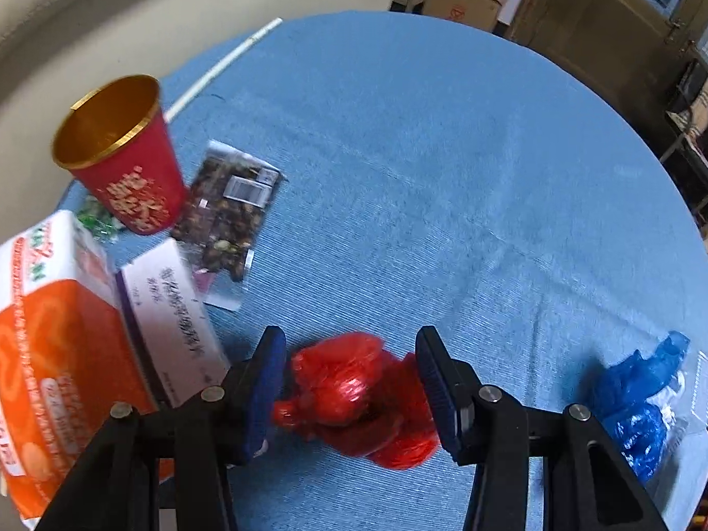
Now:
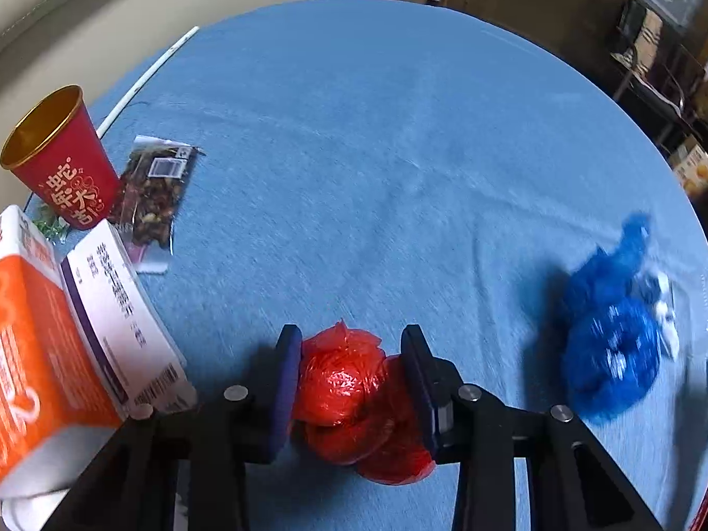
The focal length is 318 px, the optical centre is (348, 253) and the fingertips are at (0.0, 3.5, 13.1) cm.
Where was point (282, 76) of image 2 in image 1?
[372, 101]
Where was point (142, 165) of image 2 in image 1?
[218, 180]
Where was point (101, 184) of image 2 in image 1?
[169, 195]
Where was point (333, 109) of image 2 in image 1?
[422, 154]
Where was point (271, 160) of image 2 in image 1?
[358, 204]
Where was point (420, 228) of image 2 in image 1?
[493, 306]
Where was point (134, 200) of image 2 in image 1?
[206, 220]
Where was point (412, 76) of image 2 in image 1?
[501, 131]
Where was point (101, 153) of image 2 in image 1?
[174, 160]
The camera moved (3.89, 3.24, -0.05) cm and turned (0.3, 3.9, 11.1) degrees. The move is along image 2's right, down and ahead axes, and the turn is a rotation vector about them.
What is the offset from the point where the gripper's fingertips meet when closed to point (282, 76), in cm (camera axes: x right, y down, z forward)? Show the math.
In image 1: (372, 101)
Lens distortion: too large to triangulate
Depth by eye ≈ 25.0 cm
Right of the camera ≈ -6.0 cm
Down from the camera ≈ -16.0 cm
From the fingertips = (right, down, depth) - fingertips = (-6.0, -16.0, 25.0) - (0.0, 3.5, 13.1) = (-6.0, -19.5, 11.9) cm
Between the fingers? no
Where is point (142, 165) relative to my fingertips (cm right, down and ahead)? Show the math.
In image 1: (218, 180)
Lens distortion: too large to triangulate
Depth by eye ≈ 17.4 cm
Right of the camera ≈ -13.8 cm
Down from the camera ≈ -5.8 cm
From the fingertips = (right, down, depth) - fingertips = (-13.8, -5.8, 17.4) - (0.0, 3.5, 13.1) = (-13.8, -9.3, 4.3) cm
Between the fingers? no
